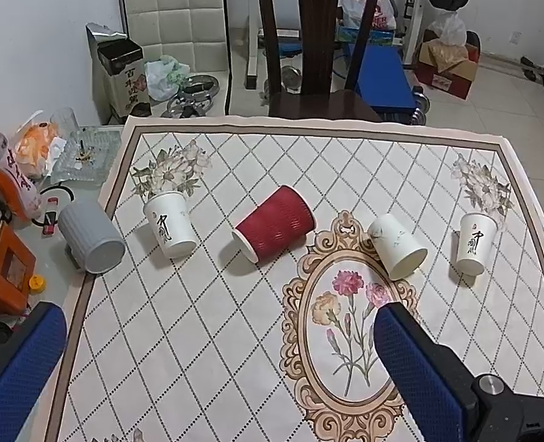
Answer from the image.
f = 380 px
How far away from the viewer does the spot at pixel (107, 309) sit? 51.6cm
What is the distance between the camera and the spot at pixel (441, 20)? 182.2cm
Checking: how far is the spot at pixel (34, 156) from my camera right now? 63.2cm
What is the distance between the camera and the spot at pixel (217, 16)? 122.2cm
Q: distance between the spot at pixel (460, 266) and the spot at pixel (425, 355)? 54.5cm
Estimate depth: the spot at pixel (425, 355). 9.3cm
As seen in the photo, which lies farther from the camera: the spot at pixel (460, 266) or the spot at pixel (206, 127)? the spot at pixel (206, 127)
